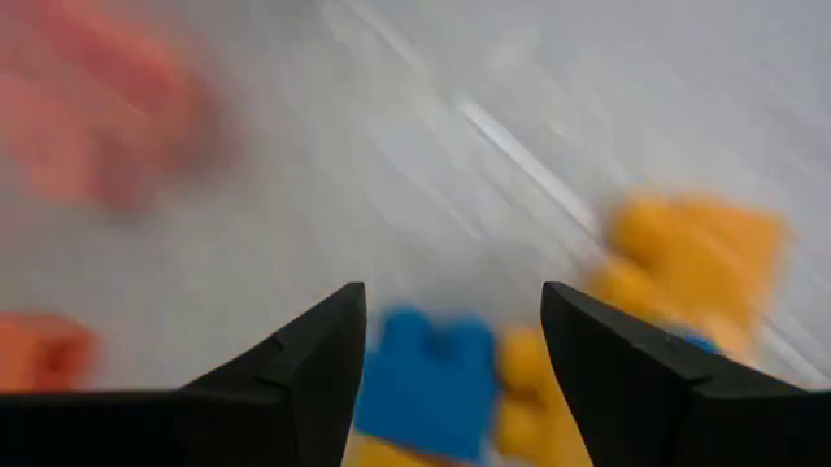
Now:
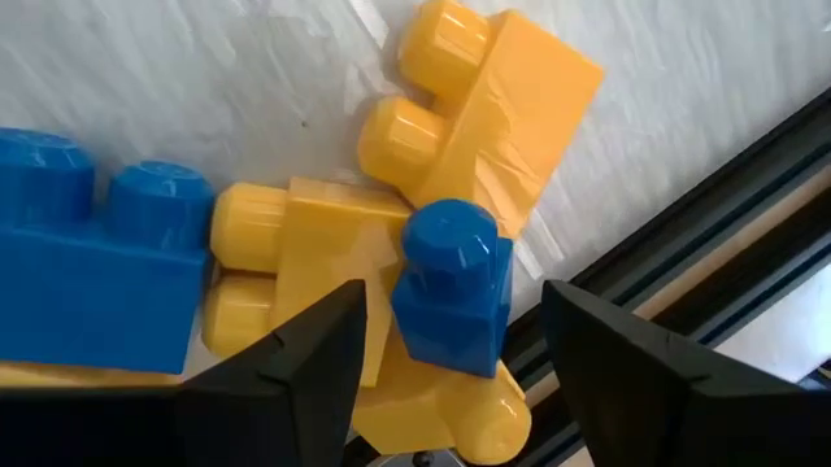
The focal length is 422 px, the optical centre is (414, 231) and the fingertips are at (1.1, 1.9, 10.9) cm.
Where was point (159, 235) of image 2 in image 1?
[463, 361]
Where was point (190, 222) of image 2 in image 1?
[480, 351]
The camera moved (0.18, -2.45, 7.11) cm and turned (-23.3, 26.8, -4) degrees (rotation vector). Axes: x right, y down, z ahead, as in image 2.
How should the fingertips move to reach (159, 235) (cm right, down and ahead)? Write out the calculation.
In image 1: (463, 361)
Lens distortion: small
With the camera's turn undone = (463, 361) rotated by (23.3, -26.8, 4) degrees = (255, 181)
Disparity in x = 255 - 159 = 96 px
Pixels from centre = 255 - 414 = -159 px
Depth = (focal length · move right - pixels from centre · move ahead) / disparity = (422 · 0.18 - (-159) · 7.11) / 96 = (75.96 - (-1130.49)) / 96 = 1206.45 / 96 = 12.6 cm
Right of the camera = (x - centre x) · depth / focal length = (159 - 414) · 12.6 / 422 = -7.6 cm
Down from the camera = (y - centre y) · depth / focal length = (235 - 231) · 12.6 / 422 = 0.1 cm
From the fingertips = (right, down, depth) - fingertips = (-7.6, 0.1, 12.6) - (1.1, 1.9, 10.9) = (-8.7, -1.8, 1.7) cm
If I closed now, would that point be between the fingertips? no
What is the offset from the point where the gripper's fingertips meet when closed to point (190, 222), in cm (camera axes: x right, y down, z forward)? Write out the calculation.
In image 1: (480, 351)
Lens distortion: small
With the camera's turn undone = (480, 351) rotated by (23.3, -26.8, 4) degrees = (273, 171)
Disparity in x = 273 - 190 = 83 px
Pixels from centre = 273 - 414 = -141 px
Depth = (focal length · move right - pixels from centre · move ahead) / disparity = (422 · 0.18 - (-141) · 7.11) / 83 = (75.96 - (-1002.51)) / 83 = 1078.47 / 83 = 13.0 cm
Right of the camera = (x - centre x) · depth / focal length = (190 - 414) · 13.0 / 422 = -6.9 cm
Down from the camera = (y - centre y) · depth / focal length = (222 - 231) · 13.0 / 422 = -0.3 cm
From the fingertips = (right, down, depth) - fingertips = (-6.9, -0.3, 13.0) - (1.1, 1.9, 10.9) = (-8.0, -2.2, 2.1) cm
If I closed now, would that point be between the fingertips? no
